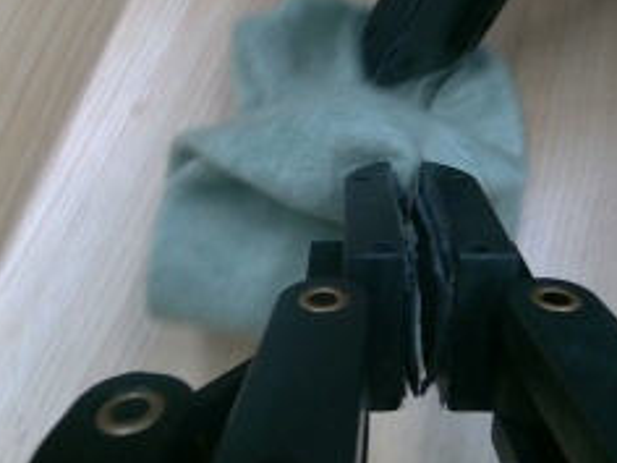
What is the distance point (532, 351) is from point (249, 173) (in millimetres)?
62

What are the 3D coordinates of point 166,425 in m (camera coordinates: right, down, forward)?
(-0.015, 0.020, 0.061)

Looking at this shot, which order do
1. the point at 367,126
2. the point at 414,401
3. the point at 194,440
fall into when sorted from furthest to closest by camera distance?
the point at 414,401 → the point at 367,126 → the point at 194,440

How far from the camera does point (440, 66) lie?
0.129 m

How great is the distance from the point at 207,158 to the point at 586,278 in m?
0.100

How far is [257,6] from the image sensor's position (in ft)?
0.545

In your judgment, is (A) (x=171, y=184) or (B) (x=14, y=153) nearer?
(A) (x=171, y=184)

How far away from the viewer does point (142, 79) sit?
0.158m

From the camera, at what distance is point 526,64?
161 mm

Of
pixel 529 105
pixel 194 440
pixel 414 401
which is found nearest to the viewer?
pixel 194 440

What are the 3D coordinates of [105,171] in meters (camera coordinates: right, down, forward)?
(-0.051, -0.015, 0.150)

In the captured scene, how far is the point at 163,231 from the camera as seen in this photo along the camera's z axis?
4.79 inches

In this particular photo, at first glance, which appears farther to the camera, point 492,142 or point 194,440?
point 492,142

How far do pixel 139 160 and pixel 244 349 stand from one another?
56 mm

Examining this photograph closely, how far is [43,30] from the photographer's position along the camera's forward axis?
16.3 cm

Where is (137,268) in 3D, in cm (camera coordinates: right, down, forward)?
(-4.1, 0.9, 14.2)

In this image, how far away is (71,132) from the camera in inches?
6.04

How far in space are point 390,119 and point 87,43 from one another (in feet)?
0.315

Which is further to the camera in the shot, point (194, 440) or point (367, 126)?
point (367, 126)

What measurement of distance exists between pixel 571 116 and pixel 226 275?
0.355 feet

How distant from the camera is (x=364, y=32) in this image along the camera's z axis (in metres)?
0.127

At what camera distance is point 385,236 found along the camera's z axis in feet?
0.282

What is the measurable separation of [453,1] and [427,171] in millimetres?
43
